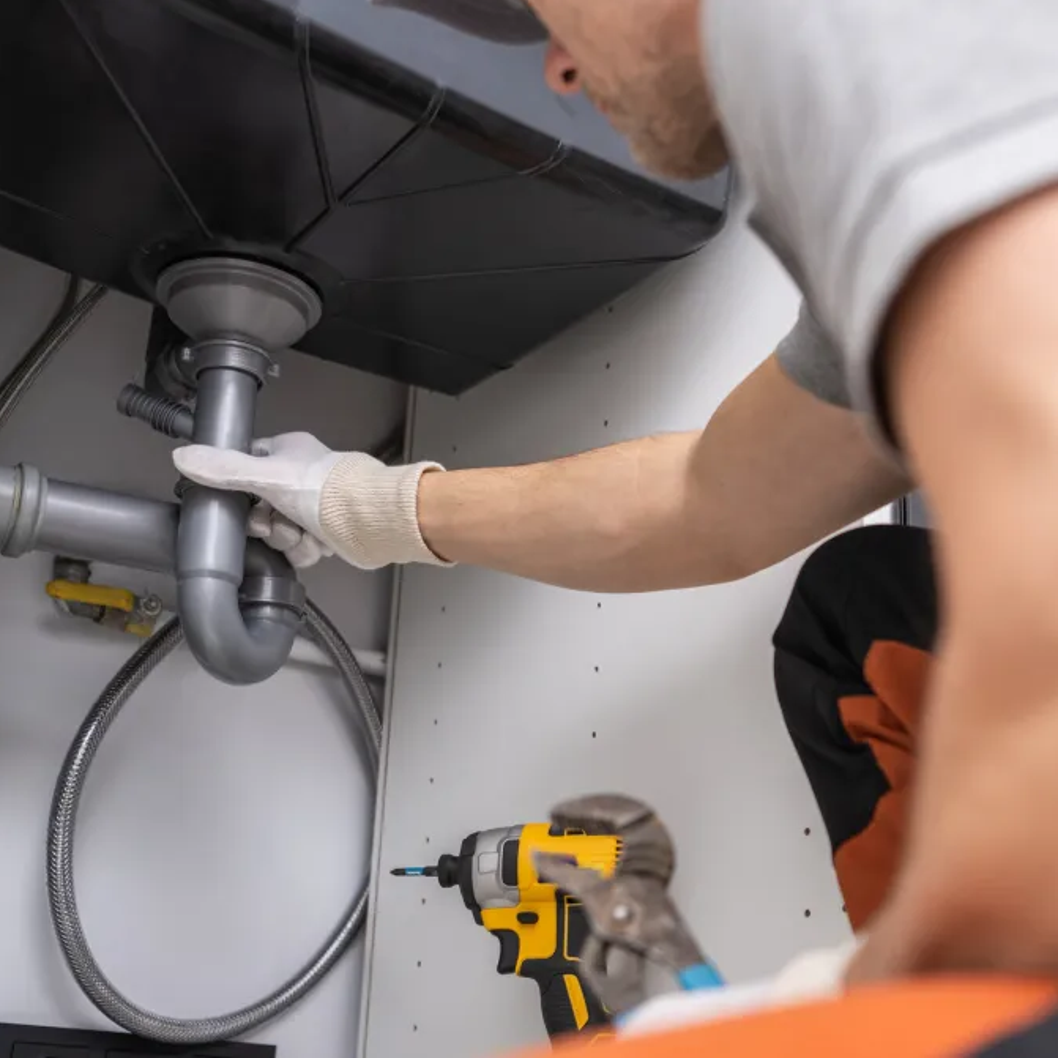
1. How wide must the gripper open to fit around the white work glove at pixel (319, 500)?
(A) 0.13 metres
(B) 0.32 metres
(C) 0.20 metres
(D) 0.08 metres
(D)
2. how long the gray drain pipe at pixel (226, 420) in real life
(A) 0.30 metres
(B) 0.63 metres
(C) 0.21 metres
(D) 0.44 metres
(A)
3. Report the point-to-point distance between the white work glove at pixel (319, 500) and the water supply hose at pixel (70, 828).
(A) 0.62 metres
(B) 0.09 metres
(C) 0.33 metres
(D) 0.17 metres
(C)
4. what is distance of the water supply hose at pixel (70, 828) to the camera
(A) 0.64 metres
(B) 0.90 metres
(C) 1.28 metres
(C)
